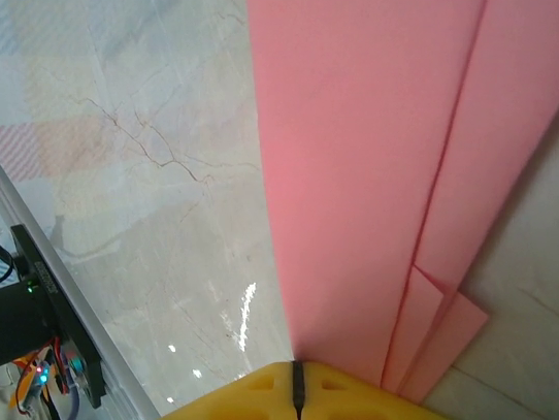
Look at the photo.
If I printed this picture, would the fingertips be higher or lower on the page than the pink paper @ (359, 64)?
The fingertips are lower in the picture.

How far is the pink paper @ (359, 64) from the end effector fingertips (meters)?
0.069 meters, roughly.

